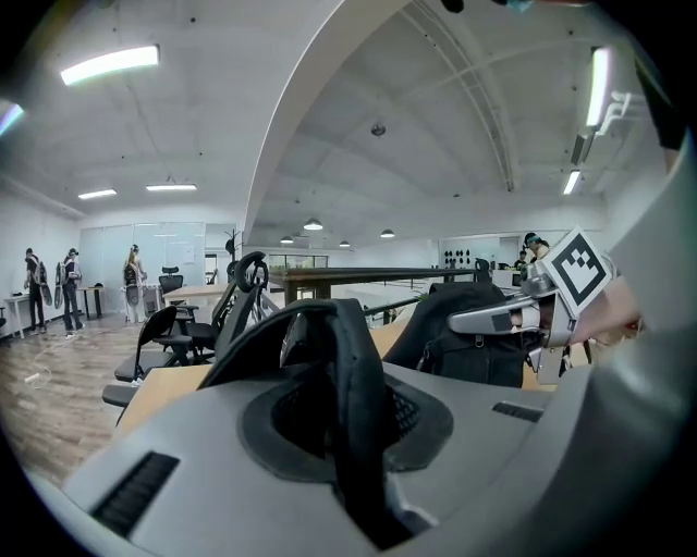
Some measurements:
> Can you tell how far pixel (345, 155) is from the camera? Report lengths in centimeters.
~339.0 cm
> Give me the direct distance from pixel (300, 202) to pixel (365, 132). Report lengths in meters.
~3.711 m
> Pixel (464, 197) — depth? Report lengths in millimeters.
~4915 mm
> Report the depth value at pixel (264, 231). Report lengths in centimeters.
~670.1 cm
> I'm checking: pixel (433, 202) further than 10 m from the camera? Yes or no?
No
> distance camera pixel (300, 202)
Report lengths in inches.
~223.9 in
